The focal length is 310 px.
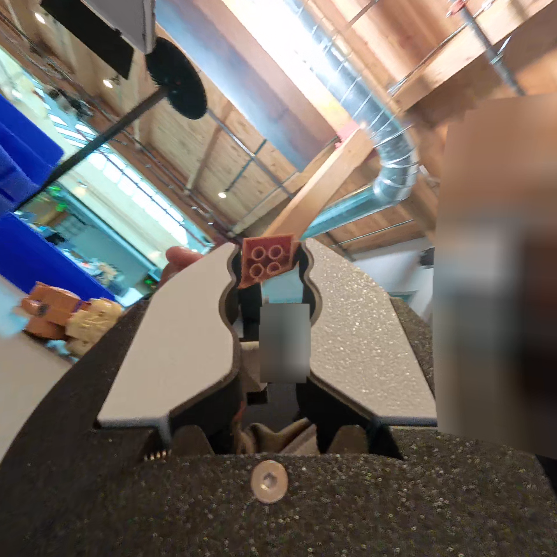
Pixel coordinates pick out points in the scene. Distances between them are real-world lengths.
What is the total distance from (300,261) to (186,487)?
8.5 centimetres

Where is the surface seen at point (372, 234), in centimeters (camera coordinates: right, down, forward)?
(120.3, -55.8, 401.7)

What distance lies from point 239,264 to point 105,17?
86.0 centimetres

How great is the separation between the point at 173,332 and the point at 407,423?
5.8 centimetres

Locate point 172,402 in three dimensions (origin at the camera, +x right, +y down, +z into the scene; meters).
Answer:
(-0.022, 0.026, 0.066)

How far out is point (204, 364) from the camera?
7.4cm

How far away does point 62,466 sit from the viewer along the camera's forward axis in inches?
2.19

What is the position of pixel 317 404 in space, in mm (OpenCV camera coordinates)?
(9, 29, 73)

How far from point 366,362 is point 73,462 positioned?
0.062 m

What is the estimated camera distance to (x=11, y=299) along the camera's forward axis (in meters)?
0.437

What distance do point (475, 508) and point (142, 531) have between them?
5.1cm

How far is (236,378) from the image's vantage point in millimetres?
73

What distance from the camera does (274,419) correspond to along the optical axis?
496 millimetres

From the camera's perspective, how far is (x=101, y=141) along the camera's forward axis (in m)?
1.425

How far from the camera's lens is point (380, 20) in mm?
2198

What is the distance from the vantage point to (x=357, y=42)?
2.349 meters

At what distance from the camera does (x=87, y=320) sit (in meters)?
0.379
